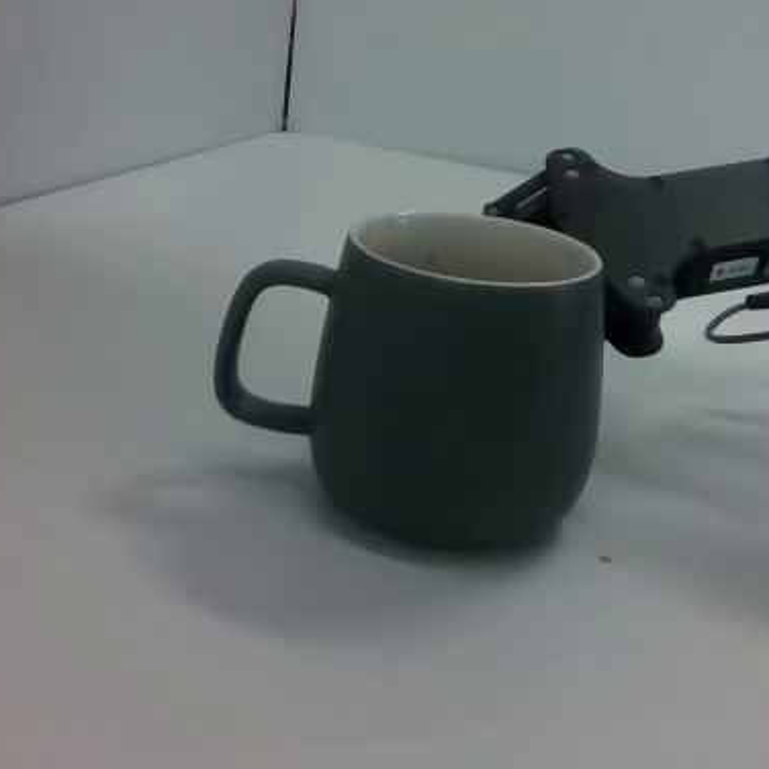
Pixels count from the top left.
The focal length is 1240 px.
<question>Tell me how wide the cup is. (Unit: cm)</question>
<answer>12.4</answer>
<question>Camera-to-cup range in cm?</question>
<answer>36.0</answer>
